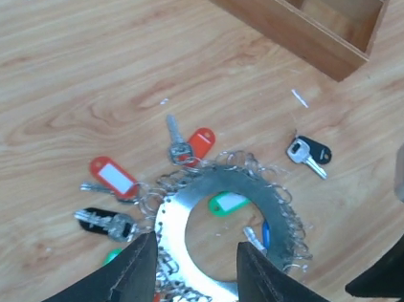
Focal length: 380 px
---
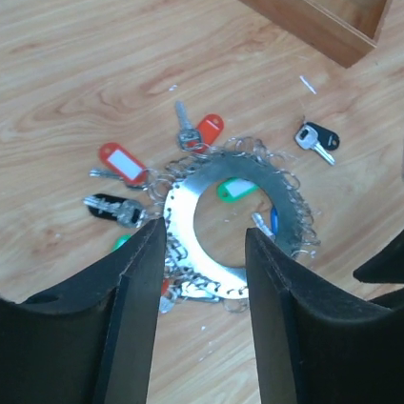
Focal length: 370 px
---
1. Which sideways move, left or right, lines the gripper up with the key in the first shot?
right
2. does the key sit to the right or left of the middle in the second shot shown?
right
